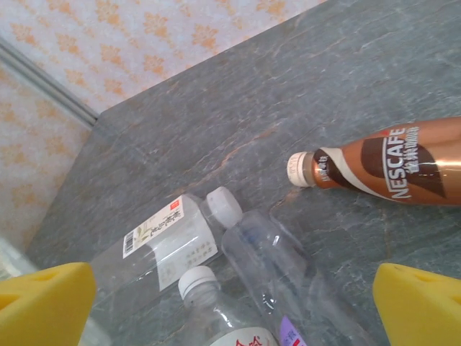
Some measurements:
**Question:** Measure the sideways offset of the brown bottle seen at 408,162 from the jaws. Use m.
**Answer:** right: 0.111 m

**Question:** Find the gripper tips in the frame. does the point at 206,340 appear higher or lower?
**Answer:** lower

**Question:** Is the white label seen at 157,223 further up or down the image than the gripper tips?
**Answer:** up

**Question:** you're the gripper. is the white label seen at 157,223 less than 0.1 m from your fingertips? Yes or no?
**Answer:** no

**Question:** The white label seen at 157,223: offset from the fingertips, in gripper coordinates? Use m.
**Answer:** left: 0.078 m, then down: 0.102 m, then forward: 0.165 m

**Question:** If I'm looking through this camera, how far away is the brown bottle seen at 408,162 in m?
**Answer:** 0.178 m

